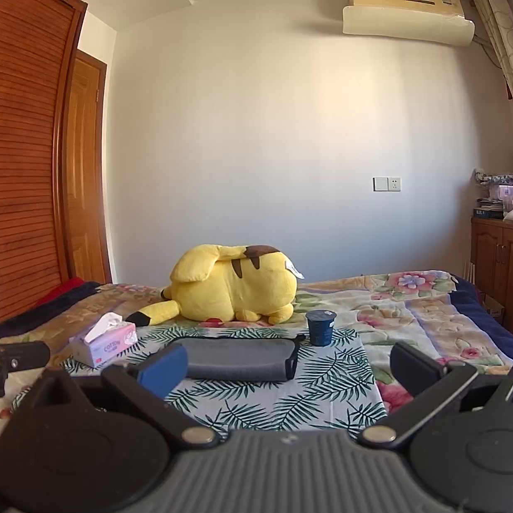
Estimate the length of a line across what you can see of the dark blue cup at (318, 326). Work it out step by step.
Actual size: about 8.2 cm
Opposite edges: (315, 345), (322, 309)
Size in the image = sqrt((322 - 315)^2 + (345 - 309)^2) = 37 px
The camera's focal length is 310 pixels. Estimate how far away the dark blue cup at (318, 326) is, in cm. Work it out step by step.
Depth = focal length * actual size / size in the image = 310 * 8.2 / 37 = 68.7 cm
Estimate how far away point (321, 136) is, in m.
1.741
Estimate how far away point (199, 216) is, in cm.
191.8
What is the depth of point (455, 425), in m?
0.055
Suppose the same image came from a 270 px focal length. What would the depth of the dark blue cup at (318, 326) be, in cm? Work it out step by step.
Depth = focal length * actual size / size in the image = 270 * 8.2 / 37 = 59.8 cm
